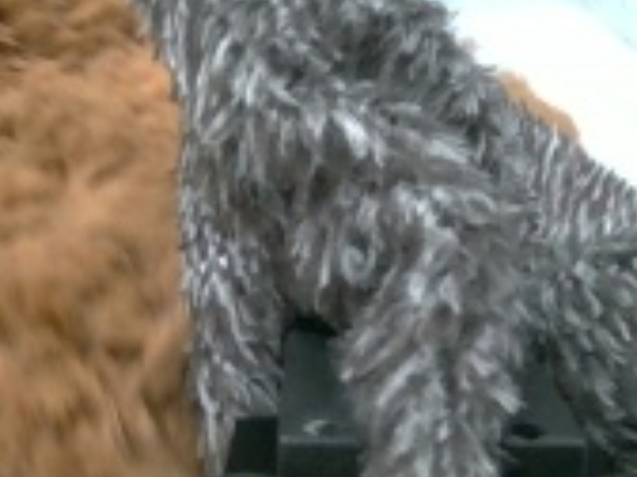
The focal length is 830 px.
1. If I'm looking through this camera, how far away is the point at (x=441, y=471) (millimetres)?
About 70 millimetres from the camera.
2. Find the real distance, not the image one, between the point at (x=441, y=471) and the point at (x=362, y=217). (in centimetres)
I get 2.8 centimetres.
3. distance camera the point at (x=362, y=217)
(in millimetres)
I'd estimate 86 millimetres.
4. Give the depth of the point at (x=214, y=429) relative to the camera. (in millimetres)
Somewhere near 92 millimetres.
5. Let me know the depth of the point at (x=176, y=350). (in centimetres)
Close to 9.8 centimetres.
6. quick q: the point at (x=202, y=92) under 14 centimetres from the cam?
yep
